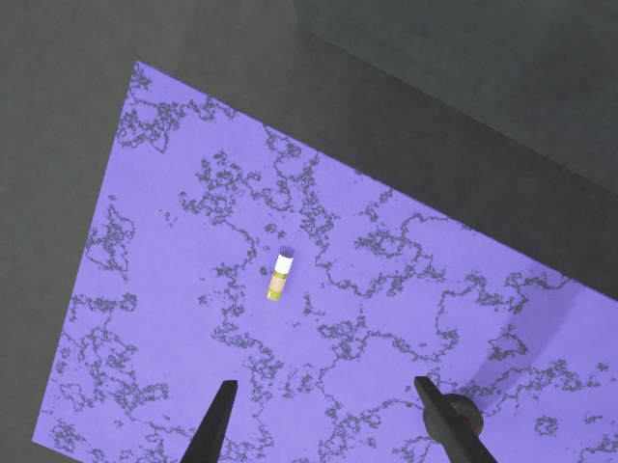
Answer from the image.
Operator: Along the approach direction, how far is the battery past the fingertips in inches?
Robot: 11.0
Operator: how much do we translate the arm in the plane perpendicular to the gripper's axis to target point (x=298, y=223)
Measure in inches.
Robot: 0.7 to the left, 1.4 up
Operator: What would it take, sideways and vertically, for the arm to point at point (x=358, y=406) in inches?
Robot: 3.2 to the right, 11.0 down
Operator: Looking at the gripper, is the battery off to its left or its right?
Robot: left
